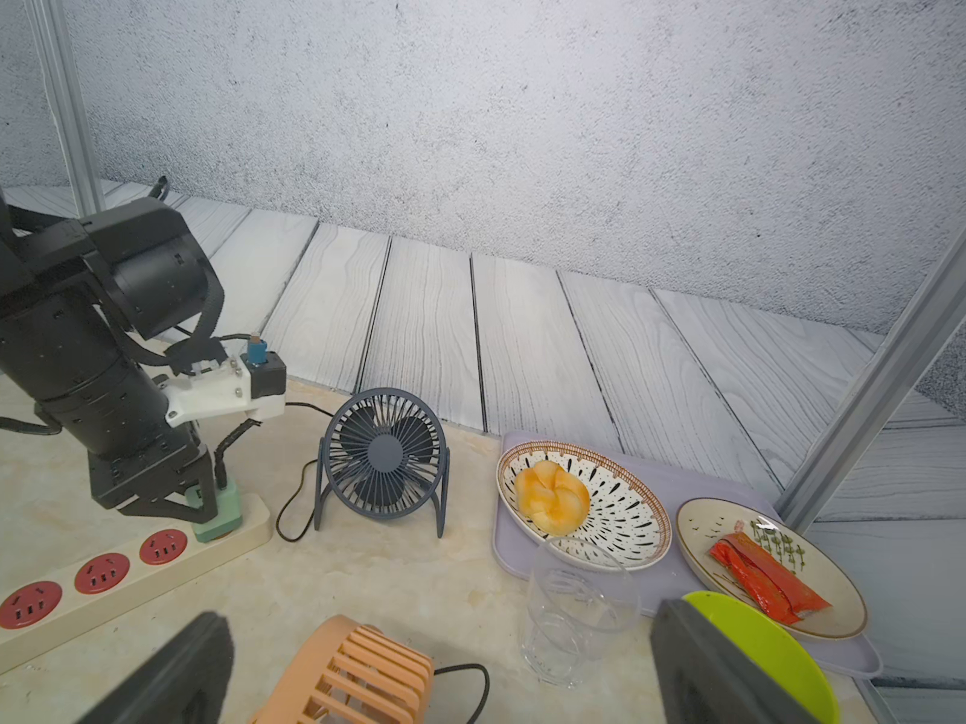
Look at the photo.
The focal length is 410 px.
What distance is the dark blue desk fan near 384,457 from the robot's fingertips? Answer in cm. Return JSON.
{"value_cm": 32}
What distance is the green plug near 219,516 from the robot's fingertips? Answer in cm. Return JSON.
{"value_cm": 33}
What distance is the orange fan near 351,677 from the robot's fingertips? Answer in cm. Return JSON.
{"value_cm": 13}
